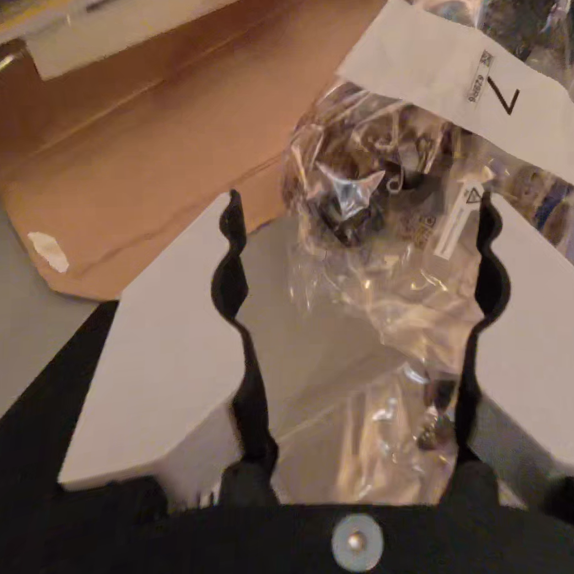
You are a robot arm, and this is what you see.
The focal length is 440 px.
> Give me the range from the camera to the surface at (528, 388).
A) 3.5 cm B) 6.8 cm
B) 6.8 cm
> Give me the range from the camera to the surface at (383, 205).
A) 19.8 cm B) 11.4 cm
A) 19.8 cm
> Give me the range from the camera to the surface at (356, 139).
A) 60.0 cm B) 19.1 cm C) 33.9 cm D) 106.3 cm
B) 19.1 cm
> Give me the range from the camera to the surface at (230, 310).
A) 20.9 cm B) 41.4 cm C) 10.5 cm
C) 10.5 cm
> Give me the range from the camera to the surface at (463, 98).
A) 7.1 cm B) 11.1 cm C) 17.6 cm D) 4.5 cm
C) 17.6 cm
